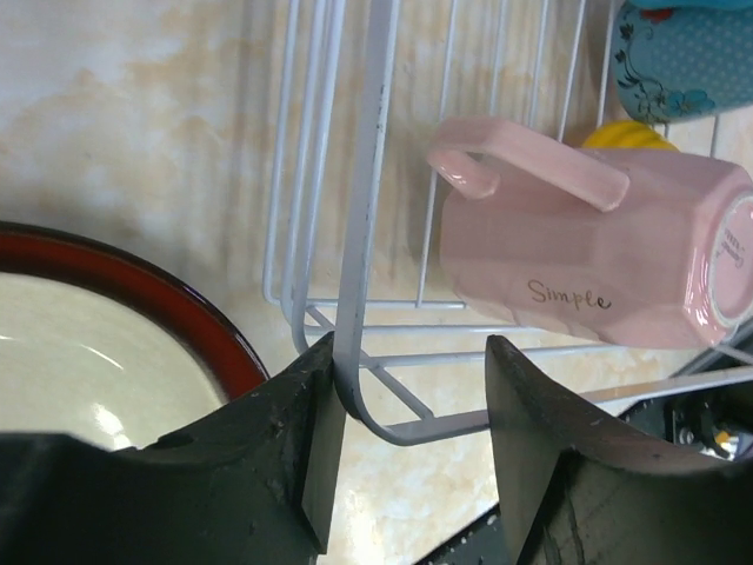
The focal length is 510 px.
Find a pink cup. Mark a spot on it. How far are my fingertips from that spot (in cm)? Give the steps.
Where the fingertips would meet: at (414, 348), depth ≈ 14.9 cm
Pink cup: at (605, 241), depth ≈ 17.3 cm
Ahead = object depth − fingertip depth = 17.3 − 14.9 = 2.4 cm
Right of the fingertips ≈ 6.5 cm
Down from the fingertips ≈ -3.3 cm
Straight-line distance = √(ahead² + right² + down²) = √(2.4² + 6.5² + (-3.3)²) = 7.7 cm
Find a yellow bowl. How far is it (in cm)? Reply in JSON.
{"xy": [625, 134], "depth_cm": 27.2}
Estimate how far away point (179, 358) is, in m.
0.17
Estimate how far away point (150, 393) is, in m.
0.18
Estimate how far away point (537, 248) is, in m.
0.19
